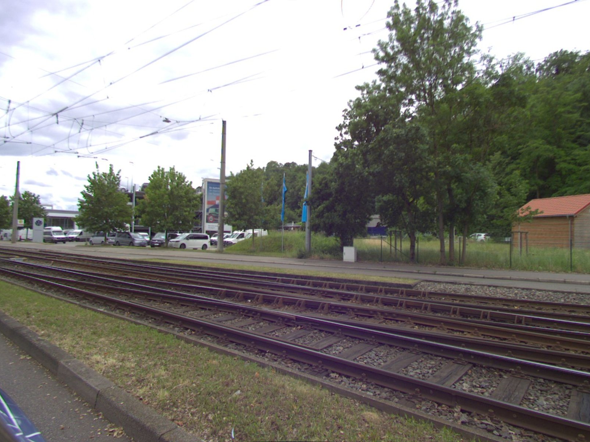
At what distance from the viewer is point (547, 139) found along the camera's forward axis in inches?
1946

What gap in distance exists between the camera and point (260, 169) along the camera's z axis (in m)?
31.8

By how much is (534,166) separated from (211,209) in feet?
164

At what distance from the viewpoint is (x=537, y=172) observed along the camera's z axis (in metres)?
51.2

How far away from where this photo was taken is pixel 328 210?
25.2 meters

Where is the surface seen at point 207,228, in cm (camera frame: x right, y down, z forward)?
(-1541, 130, 6460)

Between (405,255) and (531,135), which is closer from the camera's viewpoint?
(405,255)

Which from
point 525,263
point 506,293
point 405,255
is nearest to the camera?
point 506,293

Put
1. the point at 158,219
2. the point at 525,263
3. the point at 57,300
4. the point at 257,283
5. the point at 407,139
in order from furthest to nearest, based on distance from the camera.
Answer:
the point at 158,219, the point at 525,263, the point at 407,139, the point at 257,283, the point at 57,300

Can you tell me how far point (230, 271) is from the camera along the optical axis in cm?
1517

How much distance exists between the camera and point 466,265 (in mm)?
20468

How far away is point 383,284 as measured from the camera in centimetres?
1169

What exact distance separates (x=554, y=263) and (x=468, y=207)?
4884 mm

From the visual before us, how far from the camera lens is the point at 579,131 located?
5287cm

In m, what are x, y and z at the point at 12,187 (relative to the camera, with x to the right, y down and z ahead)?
(-38.79, -4.47, 50.47)

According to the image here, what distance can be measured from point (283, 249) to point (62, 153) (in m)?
18.5

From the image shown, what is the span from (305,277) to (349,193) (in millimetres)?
11425

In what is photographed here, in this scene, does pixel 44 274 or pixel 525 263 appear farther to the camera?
pixel 525 263

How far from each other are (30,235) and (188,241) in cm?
4291

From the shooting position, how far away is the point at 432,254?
23143mm

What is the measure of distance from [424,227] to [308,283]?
41.9 ft

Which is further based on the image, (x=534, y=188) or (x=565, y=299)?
(x=534, y=188)

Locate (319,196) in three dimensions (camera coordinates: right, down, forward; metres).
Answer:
(1.74, -1.66, 26.14)
